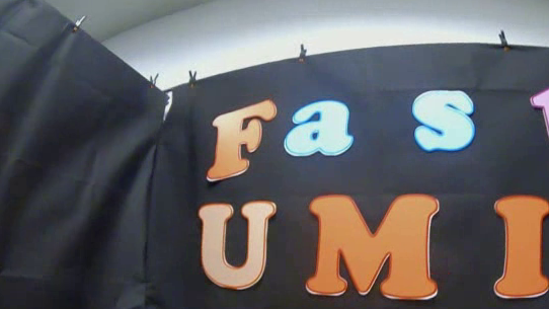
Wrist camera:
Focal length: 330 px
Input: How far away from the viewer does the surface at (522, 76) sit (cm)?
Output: 91.6 cm
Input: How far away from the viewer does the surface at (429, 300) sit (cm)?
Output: 71.2 cm
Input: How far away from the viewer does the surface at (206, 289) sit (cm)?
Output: 107.6 cm
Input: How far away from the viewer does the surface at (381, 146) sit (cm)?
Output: 100.5 cm
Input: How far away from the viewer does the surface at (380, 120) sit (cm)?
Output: 105.7 cm
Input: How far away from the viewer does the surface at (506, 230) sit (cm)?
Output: 71.2 cm
